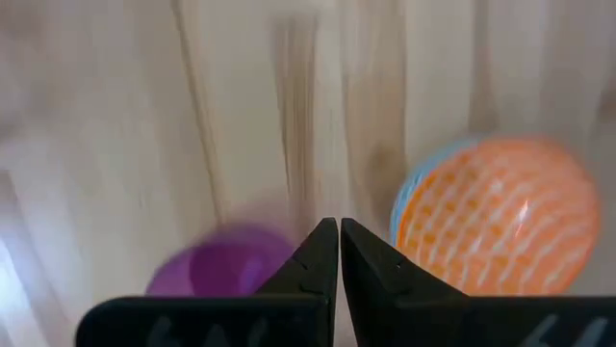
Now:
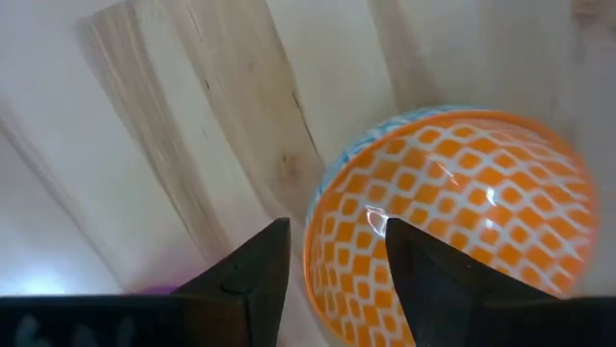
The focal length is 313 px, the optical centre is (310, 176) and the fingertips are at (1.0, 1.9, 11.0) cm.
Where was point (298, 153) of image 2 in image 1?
[390, 149]
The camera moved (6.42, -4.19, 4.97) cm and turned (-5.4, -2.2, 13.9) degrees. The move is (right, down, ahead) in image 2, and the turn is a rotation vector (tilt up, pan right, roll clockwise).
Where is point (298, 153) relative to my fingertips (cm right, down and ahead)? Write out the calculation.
Same point in image 1: (390, 149)
Lens distortion: small
With the camera's turn undone = (390, 149) rotated by (5.4, 2.2, -13.9) degrees = (391, 98)
Shift in x = 391 - 298 = 93 px
Pixels from centre = 391 - 310 = 81 px
Depth = (focal length · move right - pixels from centre · move ahead) / shift = (313 · 6.42 - 81 · 4.97) / 93 = (2009.46 - 402.57) / 93 = 1606.89 / 93 = 17.3 cm
Right of the camera = (x - centre x) · depth / focal length = (298 - 310) · 17.3 / 313 = -0.7 cm
Down from the camera = (y - centre y) · depth / focal length = (153 - 176) · 17.3 / 313 = -1.3 cm
Offset = (right, down, depth) - fingertips = (-0.7, -1.3, 17.3) - (1.0, 1.9, 11.0) = (-1.7, -3.2, 6.3) cm
Is that point where the fingertips would close? no
